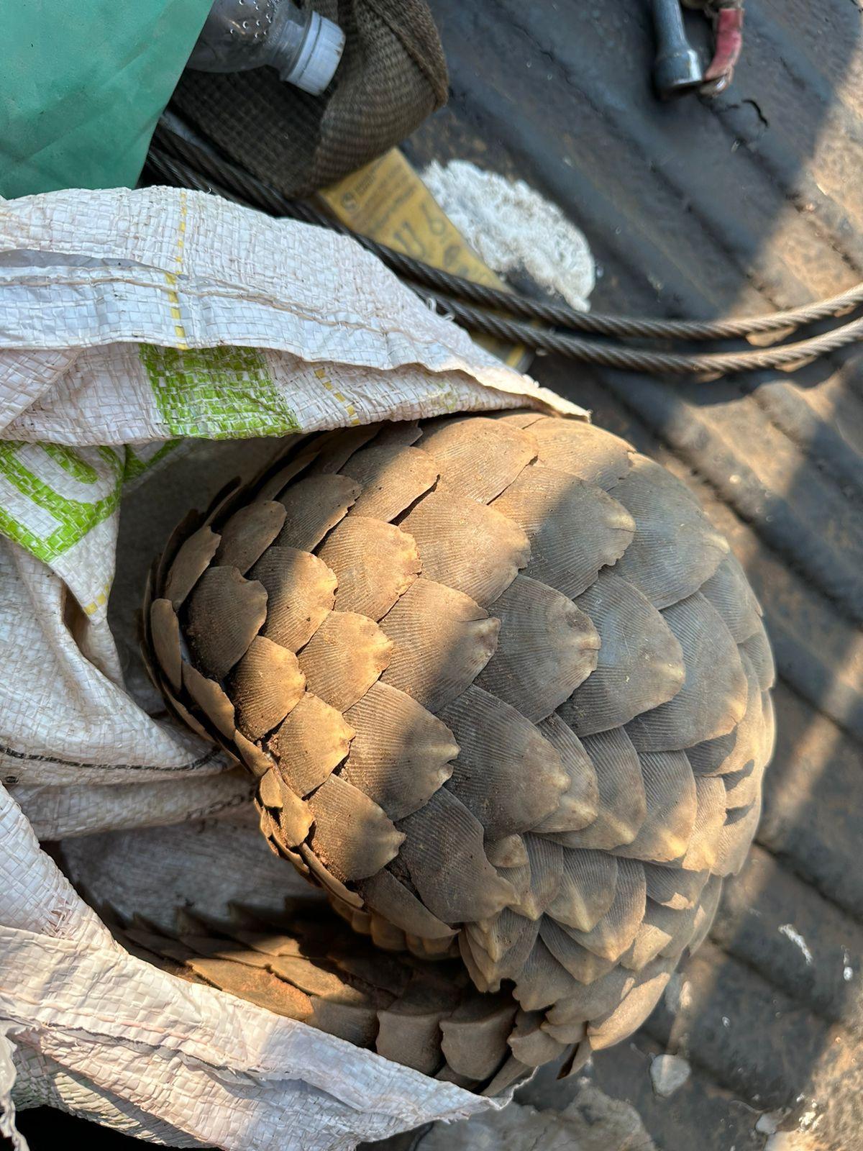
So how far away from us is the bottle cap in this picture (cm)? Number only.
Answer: 53.6
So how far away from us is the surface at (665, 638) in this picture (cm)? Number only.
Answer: 45.3
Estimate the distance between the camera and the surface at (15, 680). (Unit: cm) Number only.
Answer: 46.7
